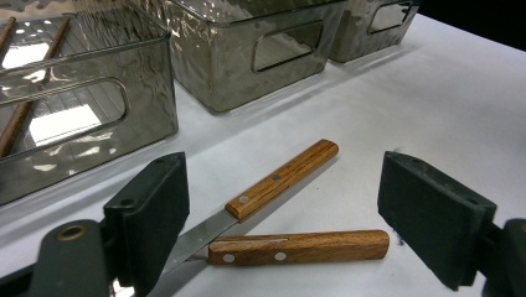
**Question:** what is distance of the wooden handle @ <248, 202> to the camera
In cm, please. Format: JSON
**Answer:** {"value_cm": 15.4}

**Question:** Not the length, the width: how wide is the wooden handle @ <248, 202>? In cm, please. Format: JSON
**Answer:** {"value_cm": 1.3}

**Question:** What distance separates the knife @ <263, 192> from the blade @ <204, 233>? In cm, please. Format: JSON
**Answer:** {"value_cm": 4.1}

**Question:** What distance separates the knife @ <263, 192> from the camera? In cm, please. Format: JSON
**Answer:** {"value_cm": 16.0}

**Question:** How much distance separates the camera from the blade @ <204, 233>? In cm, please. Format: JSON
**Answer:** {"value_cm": 14.1}

